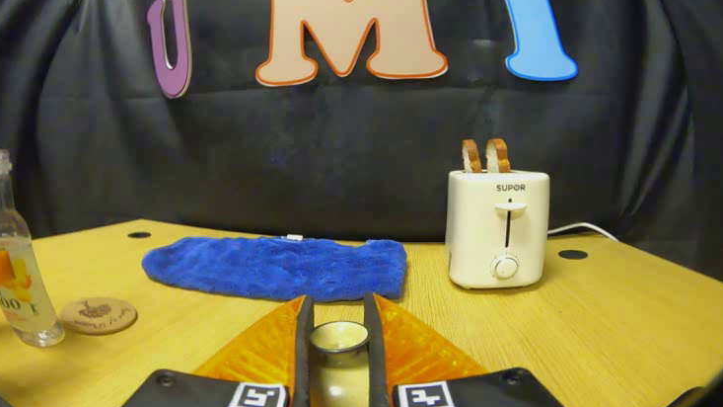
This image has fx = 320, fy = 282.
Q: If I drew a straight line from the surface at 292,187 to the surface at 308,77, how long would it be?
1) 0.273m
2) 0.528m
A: 1) 0.273m
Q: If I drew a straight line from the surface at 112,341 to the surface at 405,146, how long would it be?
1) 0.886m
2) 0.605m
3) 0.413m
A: 2) 0.605m
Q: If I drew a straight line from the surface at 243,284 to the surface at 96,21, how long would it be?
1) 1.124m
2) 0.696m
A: 1) 1.124m
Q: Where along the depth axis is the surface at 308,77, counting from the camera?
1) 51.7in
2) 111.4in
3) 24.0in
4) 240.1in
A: 3) 24.0in
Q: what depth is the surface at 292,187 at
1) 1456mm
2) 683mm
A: 2) 683mm
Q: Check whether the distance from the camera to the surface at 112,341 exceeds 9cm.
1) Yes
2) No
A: 1) Yes
